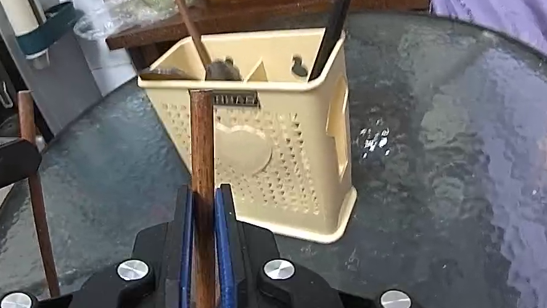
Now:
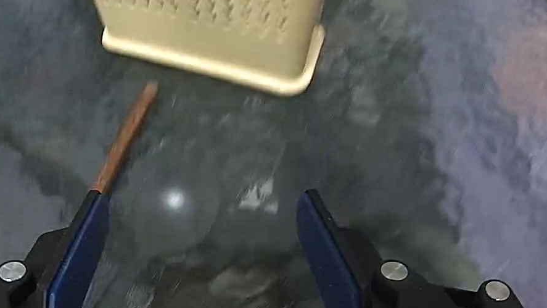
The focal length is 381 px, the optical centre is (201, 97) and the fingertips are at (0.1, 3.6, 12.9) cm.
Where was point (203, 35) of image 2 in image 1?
[271, 211]
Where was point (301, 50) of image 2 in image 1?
[333, 215]
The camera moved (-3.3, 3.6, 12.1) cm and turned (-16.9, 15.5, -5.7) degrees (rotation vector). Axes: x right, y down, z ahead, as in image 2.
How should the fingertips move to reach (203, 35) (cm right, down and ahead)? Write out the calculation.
Match in image 1: (271, 211)
Lens distortion: too large to triangulate
Depth ≈ 20.1 cm
Right of the camera = (x - centre x) * depth / focal length = (203 - 201) * 20.1 / 381 = 0.1 cm
Down from the camera = (y - centre y) * depth / focal length = (35 - 97) * 20.1 / 381 = -3.3 cm
Offset = (right, down, depth) - fingertips = (0.1, -3.3, 20.1) - (0.1, 3.6, 12.9) = (0.0, -6.9, 7.2) cm
If I closed now, would that point be between the fingertips? no
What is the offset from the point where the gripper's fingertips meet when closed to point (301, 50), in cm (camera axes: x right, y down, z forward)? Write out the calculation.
Match in image 1: (333, 215)
Lens distortion: too large to triangulate
Depth ≈ 18.4 cm
Right of the camera ≈ 5.0 cm
Down from the camera ≈ -2.3 cm
Offset = (right, down, depth) - fingertips = (5.0, -2.3, 18.4) - (0.1, 3.6, 12.9) = (4.9, -5.9, 5.5) cm
If I closed now, would that point be between the fingertips? no
